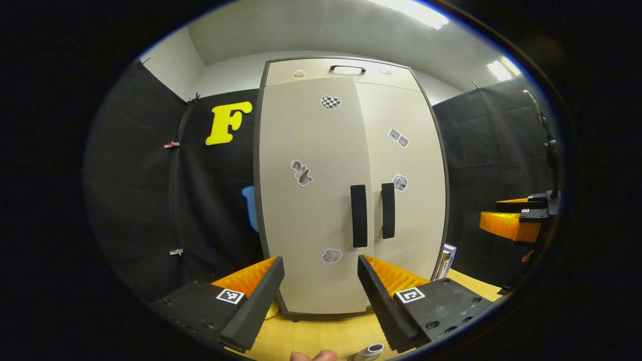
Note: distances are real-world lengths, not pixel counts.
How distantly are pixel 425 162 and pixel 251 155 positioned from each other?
0.845m

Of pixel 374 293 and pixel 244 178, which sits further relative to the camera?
pixel 244 178

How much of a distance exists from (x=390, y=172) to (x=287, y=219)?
0.276m

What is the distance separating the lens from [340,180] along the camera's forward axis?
34.1 cm

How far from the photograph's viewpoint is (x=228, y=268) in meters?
0.727

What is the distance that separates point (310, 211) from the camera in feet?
1.126

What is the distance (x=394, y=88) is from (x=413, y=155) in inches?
10.27

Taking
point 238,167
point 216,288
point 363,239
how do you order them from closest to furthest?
point 216,288 → point 363,239 → point 238,167

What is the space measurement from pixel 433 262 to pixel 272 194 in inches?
20.50

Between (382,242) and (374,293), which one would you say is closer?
(374,293)

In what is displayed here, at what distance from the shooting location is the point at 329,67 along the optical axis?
15.86 inches

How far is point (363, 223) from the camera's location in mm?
309

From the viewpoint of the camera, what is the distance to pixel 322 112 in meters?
0.355

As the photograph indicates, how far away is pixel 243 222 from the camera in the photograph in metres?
0.800

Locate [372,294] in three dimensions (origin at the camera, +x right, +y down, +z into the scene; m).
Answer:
(0.037, 0.090, 0.083)

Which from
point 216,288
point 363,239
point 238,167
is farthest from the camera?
point 238,167

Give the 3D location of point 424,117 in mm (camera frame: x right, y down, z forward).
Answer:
(320, -230, 379)

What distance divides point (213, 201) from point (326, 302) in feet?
2.639

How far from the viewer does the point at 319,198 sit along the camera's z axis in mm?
343

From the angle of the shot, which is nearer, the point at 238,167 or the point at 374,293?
the point at 374,293

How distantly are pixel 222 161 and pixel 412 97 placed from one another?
3.208 ft

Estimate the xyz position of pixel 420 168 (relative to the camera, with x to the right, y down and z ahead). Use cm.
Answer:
(26.6, -4.4, 36.7)

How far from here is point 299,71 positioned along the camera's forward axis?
401mm
